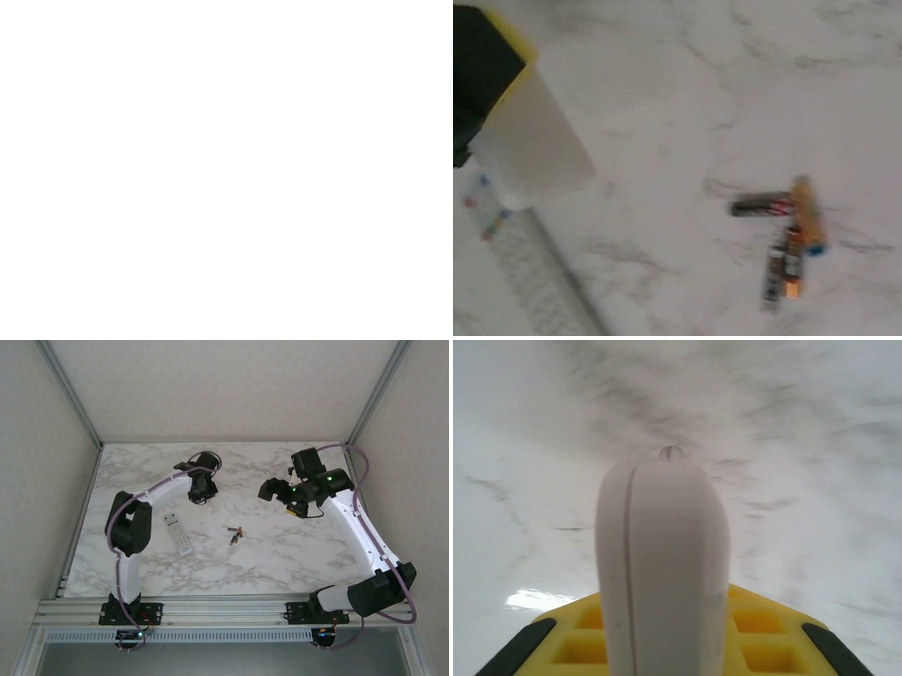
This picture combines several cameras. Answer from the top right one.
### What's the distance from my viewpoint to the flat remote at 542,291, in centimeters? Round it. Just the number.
44

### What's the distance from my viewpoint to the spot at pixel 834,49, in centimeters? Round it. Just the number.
31

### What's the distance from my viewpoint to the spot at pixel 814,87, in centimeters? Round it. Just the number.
32

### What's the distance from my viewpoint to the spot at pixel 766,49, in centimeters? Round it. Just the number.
33

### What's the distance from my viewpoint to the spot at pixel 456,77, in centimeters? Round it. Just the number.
28

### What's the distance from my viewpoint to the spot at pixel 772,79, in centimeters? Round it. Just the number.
33

